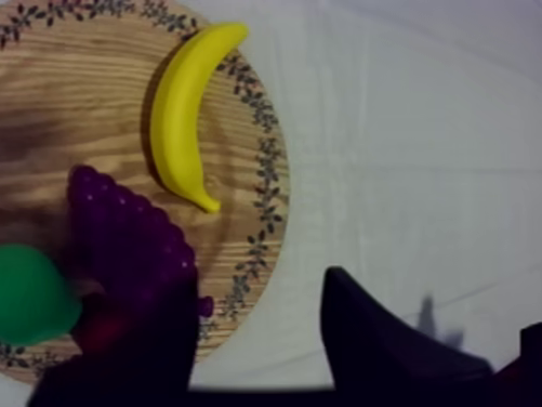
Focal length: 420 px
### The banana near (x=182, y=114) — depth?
Roughly 11.8 in from the viewpoint.

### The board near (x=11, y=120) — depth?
Roughly 10.7 in from the viewpoint.

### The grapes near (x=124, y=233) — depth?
Roughly 10.8 in from the viewpoint.

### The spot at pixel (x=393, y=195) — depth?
Roughly 17.7 in from the viewpoint.

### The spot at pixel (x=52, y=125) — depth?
Roughly 11.4 in from the viewpoint.

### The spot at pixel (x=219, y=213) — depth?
Roughly 13.5 in from the viewpoint.

